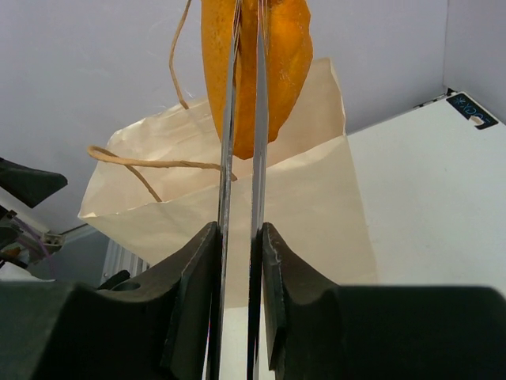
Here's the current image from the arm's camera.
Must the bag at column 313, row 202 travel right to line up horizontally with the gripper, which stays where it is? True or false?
False
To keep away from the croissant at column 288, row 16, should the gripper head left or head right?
left
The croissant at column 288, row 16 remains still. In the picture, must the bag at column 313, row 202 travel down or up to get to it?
up
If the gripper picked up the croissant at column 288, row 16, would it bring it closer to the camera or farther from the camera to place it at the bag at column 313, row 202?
farther
